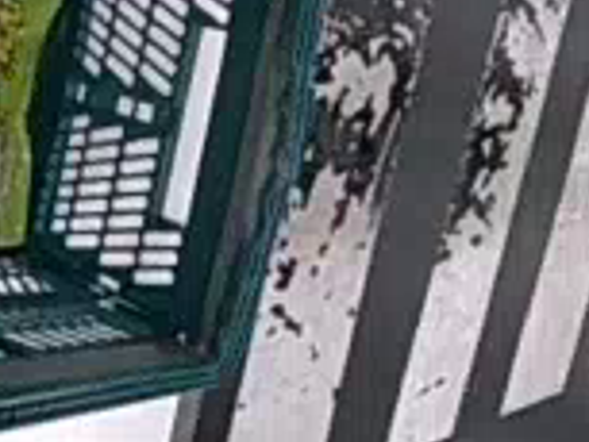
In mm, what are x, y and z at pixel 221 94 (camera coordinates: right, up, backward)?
(-31, 53, -344)

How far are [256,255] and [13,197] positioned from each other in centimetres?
13.3

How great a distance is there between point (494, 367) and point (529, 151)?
2.517ft

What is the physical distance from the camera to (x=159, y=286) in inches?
14.55

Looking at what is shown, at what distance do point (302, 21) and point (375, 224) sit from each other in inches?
72.26

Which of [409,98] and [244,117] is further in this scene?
[409,98]

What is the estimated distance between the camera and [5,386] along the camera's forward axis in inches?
11.03

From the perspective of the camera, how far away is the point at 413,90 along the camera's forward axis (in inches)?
83.01

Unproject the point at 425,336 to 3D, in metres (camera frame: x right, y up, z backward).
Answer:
(0.369, -0.333, -2.537)

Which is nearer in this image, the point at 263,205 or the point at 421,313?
the point at 263,205

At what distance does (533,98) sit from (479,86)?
32.9cm

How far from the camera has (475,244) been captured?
261.0cm

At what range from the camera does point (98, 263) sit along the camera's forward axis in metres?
0.397

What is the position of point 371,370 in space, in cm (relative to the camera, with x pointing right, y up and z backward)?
(20.1, -40.8, -236.9)

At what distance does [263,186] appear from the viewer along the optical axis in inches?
13.51

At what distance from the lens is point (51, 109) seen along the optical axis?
413 mm

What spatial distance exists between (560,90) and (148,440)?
7.912ft

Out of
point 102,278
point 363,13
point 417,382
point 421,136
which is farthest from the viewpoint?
point 417,382

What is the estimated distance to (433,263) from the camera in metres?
2.446

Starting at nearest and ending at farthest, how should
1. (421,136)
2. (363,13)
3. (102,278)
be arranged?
(102,278) → (363,13) → (421,136)

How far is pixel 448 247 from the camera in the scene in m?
2.485

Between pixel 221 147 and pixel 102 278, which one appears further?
pixel 102 278

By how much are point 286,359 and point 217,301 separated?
172.5 cm
